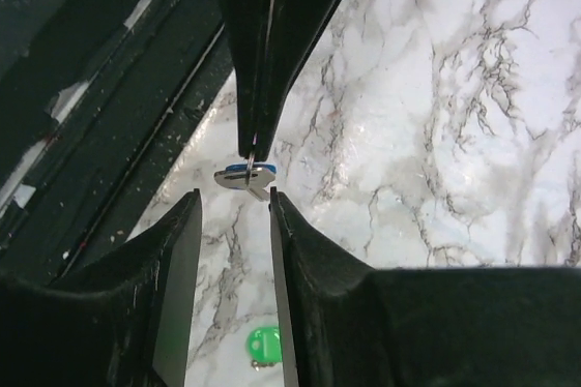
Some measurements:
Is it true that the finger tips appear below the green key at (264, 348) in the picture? no
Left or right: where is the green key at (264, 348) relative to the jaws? right
